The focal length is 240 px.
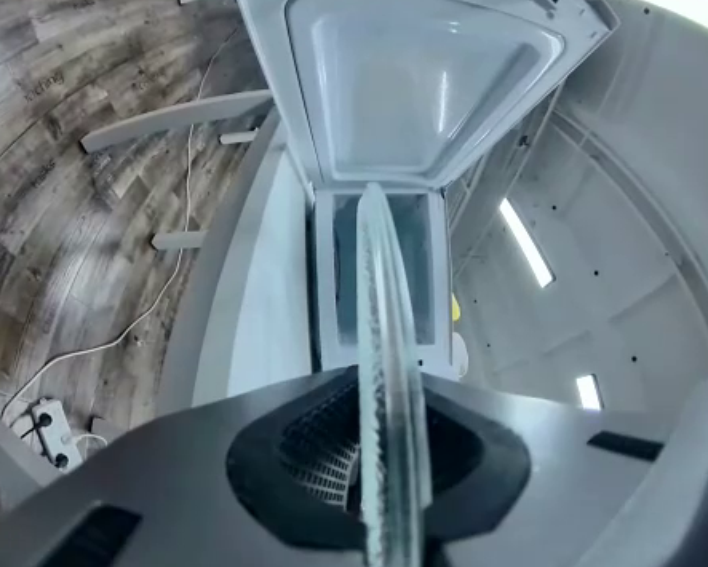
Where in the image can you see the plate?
(382, 363)

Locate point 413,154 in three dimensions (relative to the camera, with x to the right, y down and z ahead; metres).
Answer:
(0.079, -0.173, 0.286)

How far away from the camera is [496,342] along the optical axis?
3910 millimetres

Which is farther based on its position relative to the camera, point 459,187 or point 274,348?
point 459,187

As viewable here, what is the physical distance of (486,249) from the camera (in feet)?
12.886

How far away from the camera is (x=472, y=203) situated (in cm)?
354.0

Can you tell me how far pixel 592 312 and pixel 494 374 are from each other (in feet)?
7.570

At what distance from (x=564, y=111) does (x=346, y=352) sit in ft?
11.053

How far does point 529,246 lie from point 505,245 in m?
1.393

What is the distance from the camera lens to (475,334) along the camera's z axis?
4.551 m

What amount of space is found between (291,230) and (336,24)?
0.797 feet

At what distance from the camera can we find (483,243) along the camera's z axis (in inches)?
153.89

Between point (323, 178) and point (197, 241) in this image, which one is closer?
point (323, 178)

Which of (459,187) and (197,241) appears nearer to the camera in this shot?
(197,241)

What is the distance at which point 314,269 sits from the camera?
416 mm

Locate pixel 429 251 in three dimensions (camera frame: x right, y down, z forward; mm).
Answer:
(135, -56, 416)

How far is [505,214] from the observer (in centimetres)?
248.9

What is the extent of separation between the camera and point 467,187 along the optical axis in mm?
3314
